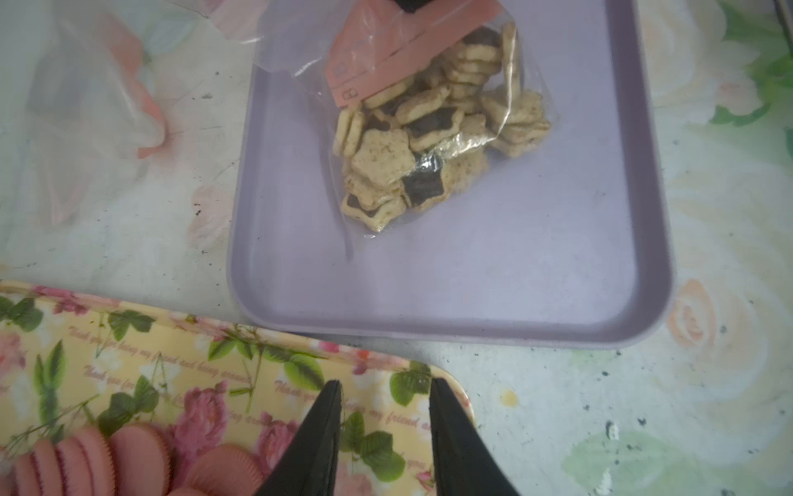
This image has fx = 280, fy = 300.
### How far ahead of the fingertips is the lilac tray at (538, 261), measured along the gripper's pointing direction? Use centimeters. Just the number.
6.3

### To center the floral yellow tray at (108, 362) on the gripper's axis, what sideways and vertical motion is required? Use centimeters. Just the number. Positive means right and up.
-16.3, -4.5

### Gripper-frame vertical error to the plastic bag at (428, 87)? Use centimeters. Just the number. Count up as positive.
8.9

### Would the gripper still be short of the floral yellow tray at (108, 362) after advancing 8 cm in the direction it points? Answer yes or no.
No

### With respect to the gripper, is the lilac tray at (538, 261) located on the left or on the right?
right

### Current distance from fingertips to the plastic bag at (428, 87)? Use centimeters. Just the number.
12.8

